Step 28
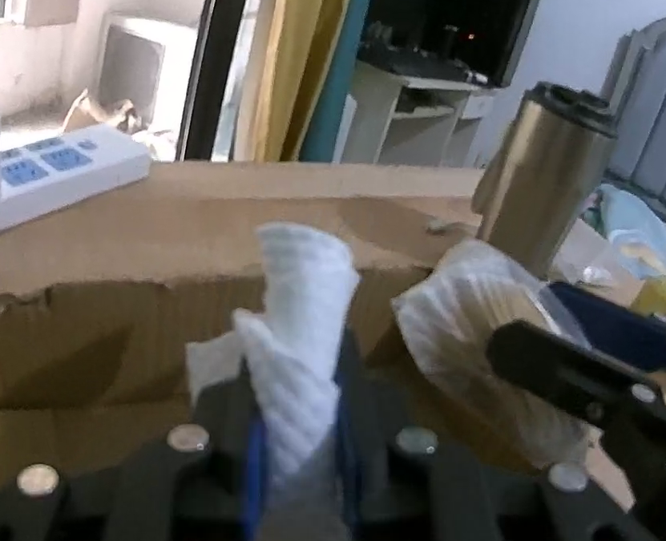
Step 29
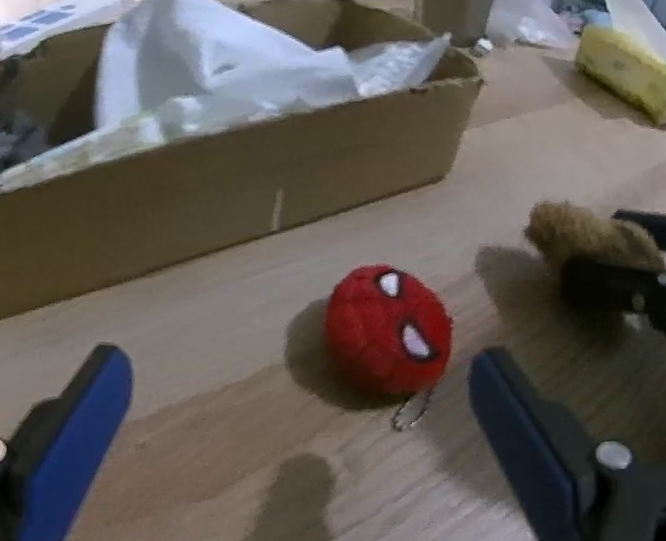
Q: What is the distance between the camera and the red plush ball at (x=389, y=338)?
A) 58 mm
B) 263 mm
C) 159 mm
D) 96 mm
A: C)
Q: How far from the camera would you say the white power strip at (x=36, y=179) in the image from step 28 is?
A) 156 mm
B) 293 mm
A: B)
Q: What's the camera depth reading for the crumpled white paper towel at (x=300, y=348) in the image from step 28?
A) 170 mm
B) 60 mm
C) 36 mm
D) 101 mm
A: D)
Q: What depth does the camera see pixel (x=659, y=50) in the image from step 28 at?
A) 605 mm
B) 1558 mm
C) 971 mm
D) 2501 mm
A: B)
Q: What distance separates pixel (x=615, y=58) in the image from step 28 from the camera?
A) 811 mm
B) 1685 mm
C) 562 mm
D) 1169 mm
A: B)
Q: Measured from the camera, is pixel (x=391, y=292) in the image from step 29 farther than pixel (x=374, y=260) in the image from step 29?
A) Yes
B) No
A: B)
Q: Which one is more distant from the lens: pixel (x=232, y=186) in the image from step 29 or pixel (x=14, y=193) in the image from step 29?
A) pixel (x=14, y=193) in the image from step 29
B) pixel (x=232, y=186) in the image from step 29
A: B)
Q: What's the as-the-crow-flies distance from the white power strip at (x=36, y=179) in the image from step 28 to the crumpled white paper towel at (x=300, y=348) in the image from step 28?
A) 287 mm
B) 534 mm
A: A)
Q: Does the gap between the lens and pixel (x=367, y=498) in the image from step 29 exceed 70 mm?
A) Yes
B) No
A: A)
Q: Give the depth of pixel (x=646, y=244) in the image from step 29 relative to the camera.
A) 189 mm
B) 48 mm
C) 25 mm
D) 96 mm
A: A)
